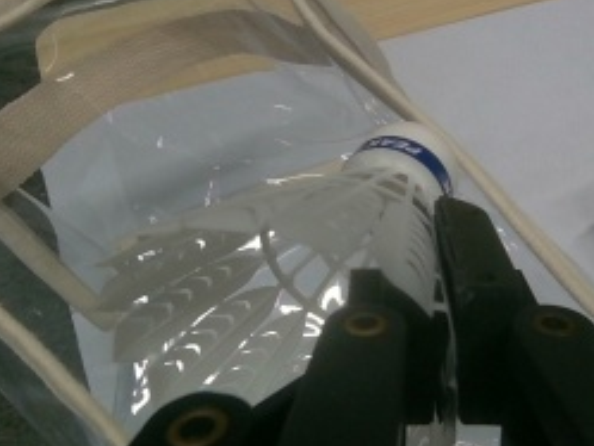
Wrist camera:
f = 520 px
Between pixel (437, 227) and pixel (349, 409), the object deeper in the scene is pixel (437, 227).
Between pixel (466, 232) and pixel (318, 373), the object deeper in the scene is pixel (466, 232).
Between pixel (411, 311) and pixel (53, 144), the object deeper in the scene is pixel (53, 144).
